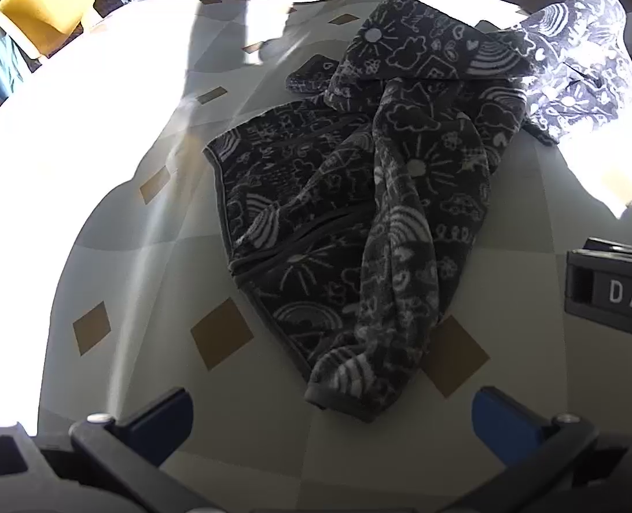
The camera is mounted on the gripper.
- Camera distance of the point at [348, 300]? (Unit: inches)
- roughly 12.2 inches
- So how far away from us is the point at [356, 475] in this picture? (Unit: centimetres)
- roughly 24.7 centimetres
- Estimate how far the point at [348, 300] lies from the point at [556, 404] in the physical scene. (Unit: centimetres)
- roughly 16.1 centimetres
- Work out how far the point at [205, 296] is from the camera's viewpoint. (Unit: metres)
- roughly 0.347 metres
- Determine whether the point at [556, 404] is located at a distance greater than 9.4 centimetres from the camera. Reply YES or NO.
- YES
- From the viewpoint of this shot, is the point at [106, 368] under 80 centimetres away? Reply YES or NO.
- YES
